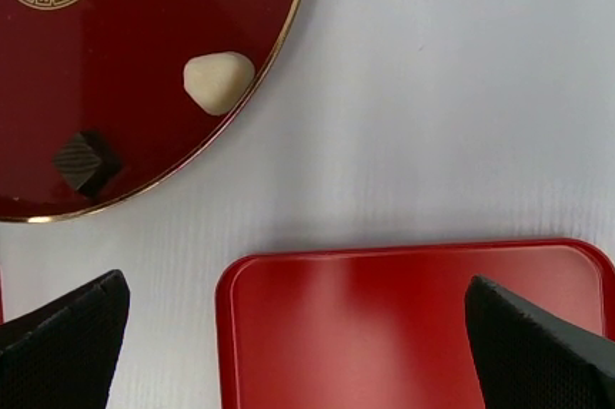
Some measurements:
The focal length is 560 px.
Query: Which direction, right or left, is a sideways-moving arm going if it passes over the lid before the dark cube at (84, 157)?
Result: left
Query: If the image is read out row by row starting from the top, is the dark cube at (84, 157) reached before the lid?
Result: yes
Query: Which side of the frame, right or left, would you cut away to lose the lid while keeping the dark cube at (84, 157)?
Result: right
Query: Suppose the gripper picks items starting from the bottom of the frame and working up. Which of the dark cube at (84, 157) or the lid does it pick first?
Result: the lid
